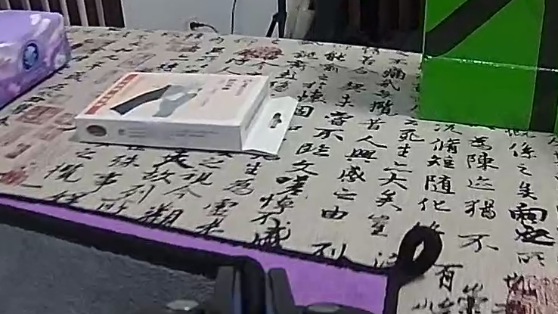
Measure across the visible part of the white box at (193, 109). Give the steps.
Physical size ~ 15.7 cm
Opposite edges: (91, 103), (292, 116)
Size in the image = sqrt((292 - 91)**2 + (116 - 103)**2) = 201 px
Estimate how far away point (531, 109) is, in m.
0.396
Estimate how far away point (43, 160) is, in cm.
39.5
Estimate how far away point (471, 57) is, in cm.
39.8
